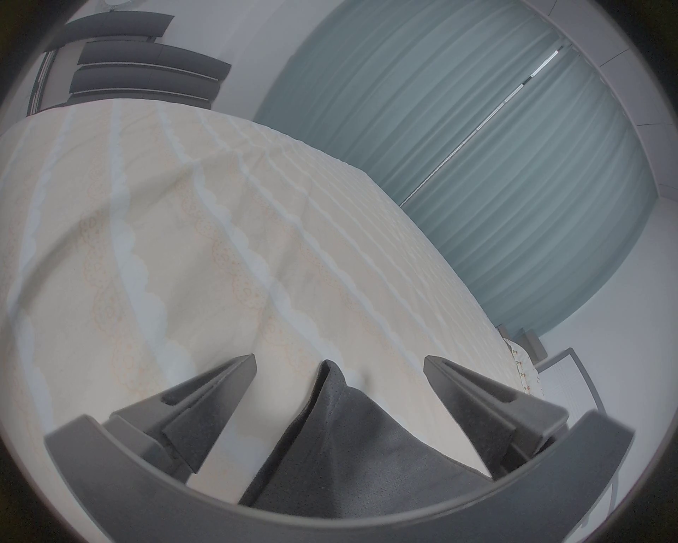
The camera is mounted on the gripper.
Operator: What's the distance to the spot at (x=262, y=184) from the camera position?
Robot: 20.8 centimeters.
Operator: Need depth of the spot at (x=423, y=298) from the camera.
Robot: 31.2 centimeters.
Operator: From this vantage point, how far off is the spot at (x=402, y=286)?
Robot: 28.1 centimeters.
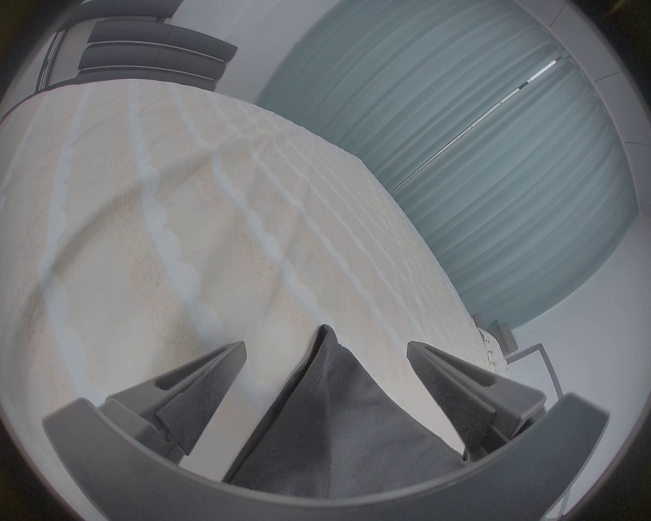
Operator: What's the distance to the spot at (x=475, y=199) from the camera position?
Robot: 94.6 centimeters.
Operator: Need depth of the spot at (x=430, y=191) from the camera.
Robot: 108.0 centimeters.
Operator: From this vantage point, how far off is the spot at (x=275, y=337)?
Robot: 11.2 centimeters.
